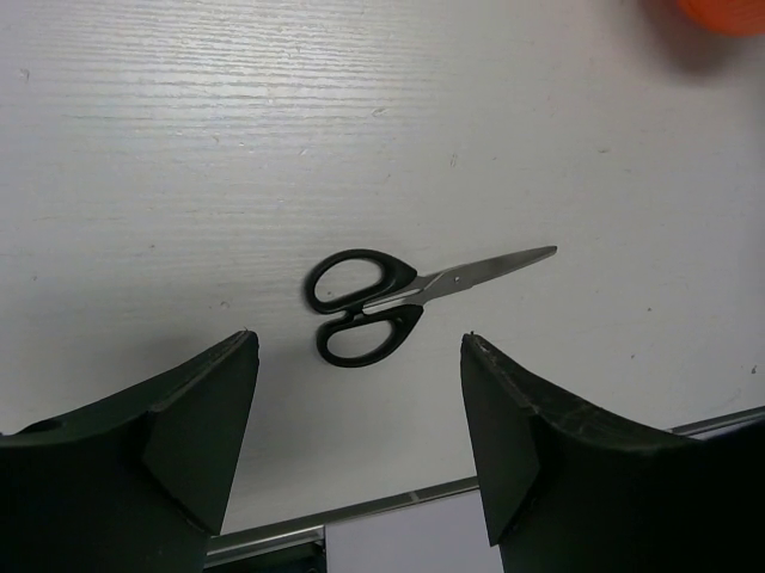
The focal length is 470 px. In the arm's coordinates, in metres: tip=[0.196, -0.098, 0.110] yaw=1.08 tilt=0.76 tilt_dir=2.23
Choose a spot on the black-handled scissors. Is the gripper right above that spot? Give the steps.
Black-handled scissors: pixel (399, 283)
Where the gripper would land: (294, 286)
Error right in the picture ≈ 0.056 m
Error up in the picture ≈ -0.001 m
Picture right, in the arm's axes = (cos(yaw), sin(yaw)) = (cos(1.08), sin(1.08)) = (0.471, 0.882)
Picture up, in the arm's axes = (-sin(yaw), cos(yaw)) = (-0.882, 0.471)
Move = error right × picture right + error up × picture up = 0.056 × (0.471, 0.882) + (-0.001) × (-0.882, 0.471) = (0.027, 0.049) m
Goal = tip + move = (0.196, -0.098) + (0.027, 0.049) = (0.223, -0.049) m
Length of the move = √(0.027² + 0.049²) = 0.056 m
Lined up (within 0.02 m)? 0.056 ≥ 0.02, so no
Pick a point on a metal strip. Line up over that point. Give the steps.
Metal strip: pixel (306, 530)
Where the gripper would land: (294, 286)
Error right in the picture ≈ 0.001 m
Error up in the picture ≈ -0.149 m
Picture right, in the arm's axes = (cos(yaw), sin(yaw)) = (cos(1.08), sin(1.08)) = (0.471, 0.882)
Picture up, in the arm's axes = (-sin(yaw), cos(yaw)) = (-0.882, 0.471)
Move = error right × picture right + error up × picture up = 0.001 × (0.471, 0.882) + (-0.149) × (-0.882, 0.471) = (0.132, -0.069) m
Goal = tip + move = (0.196, -0.098) + (0.132, -0.069) = (0.328, -0.167) m
Length of the move = √(0.132² + (-0.069)²) = 0.149 m
Already lined up (within 0.02 m)? 0.149 ≥ 0.02, so no
